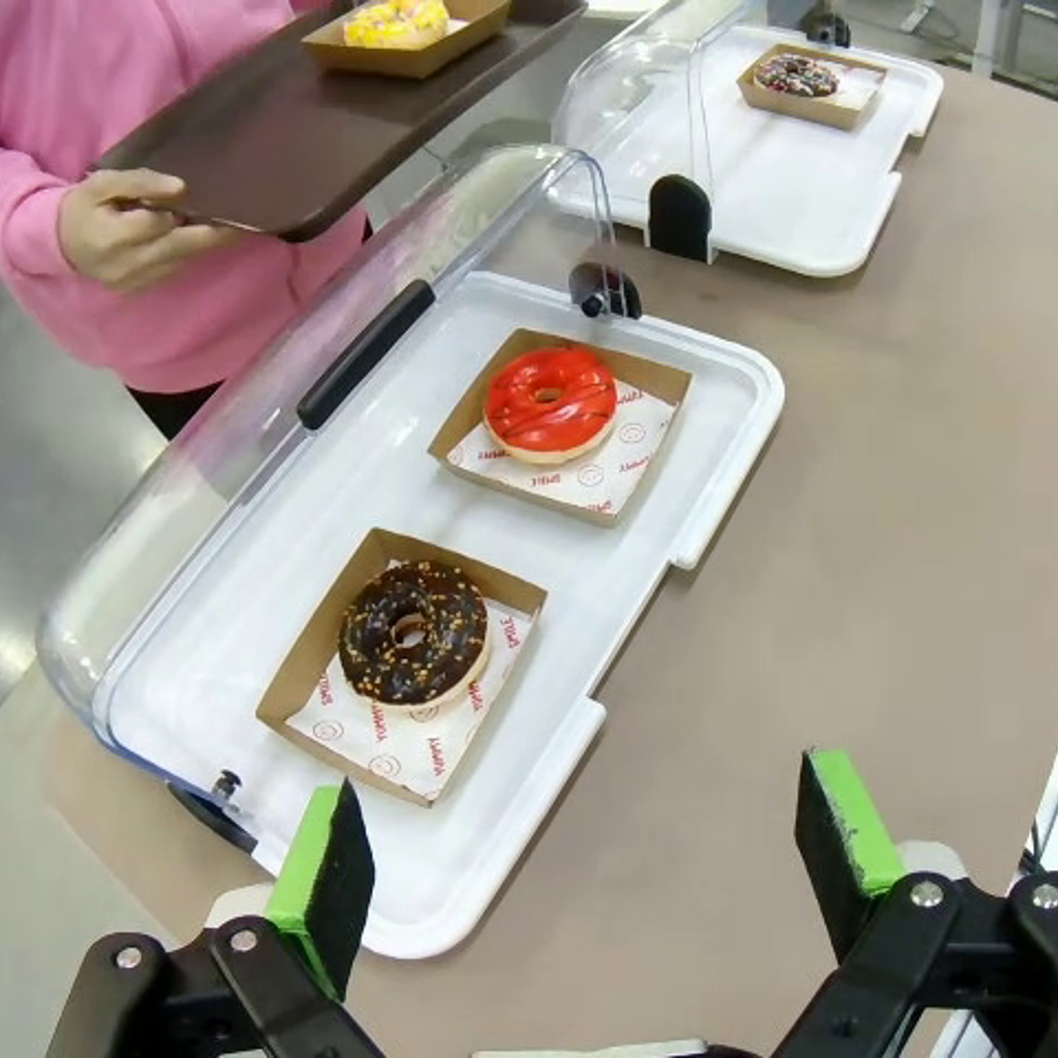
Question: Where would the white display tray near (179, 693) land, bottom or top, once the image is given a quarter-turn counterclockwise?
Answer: Bottom

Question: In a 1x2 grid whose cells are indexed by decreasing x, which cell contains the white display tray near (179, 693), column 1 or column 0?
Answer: Column 1

